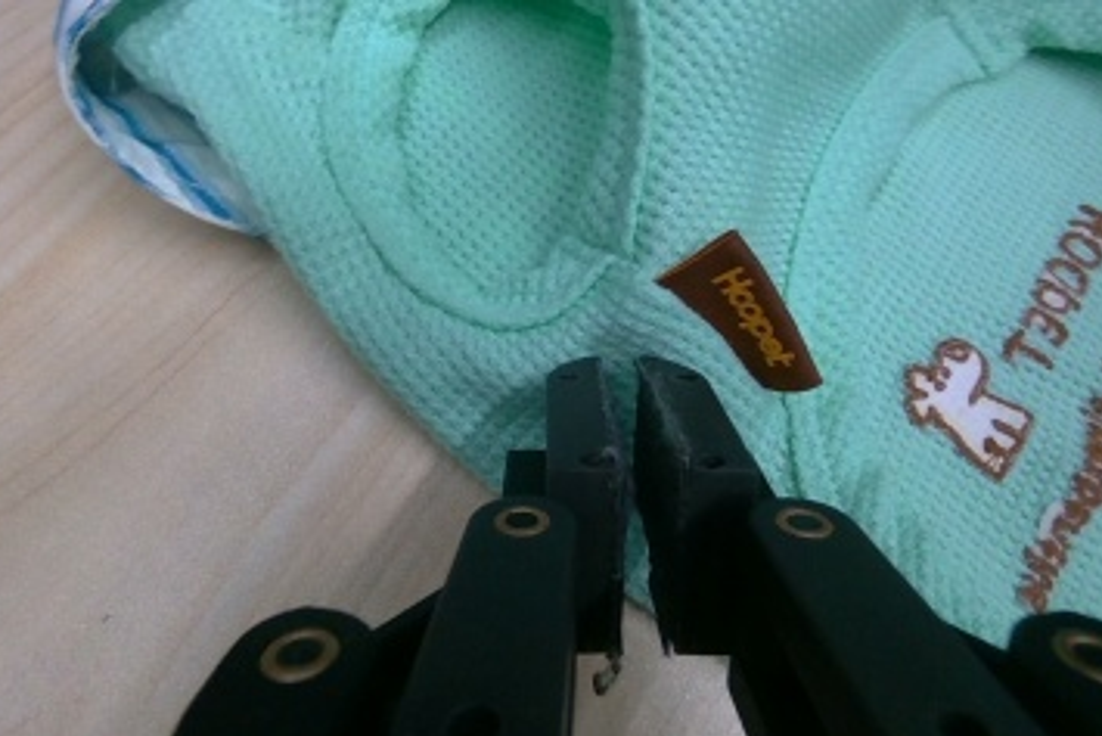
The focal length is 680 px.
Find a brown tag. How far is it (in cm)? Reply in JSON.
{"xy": [740, 312], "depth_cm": 9.6}
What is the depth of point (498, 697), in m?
0.049
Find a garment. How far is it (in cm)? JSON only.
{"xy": [833, 187], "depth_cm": 11.8}
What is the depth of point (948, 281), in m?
0.117
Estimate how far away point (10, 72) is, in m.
0.127
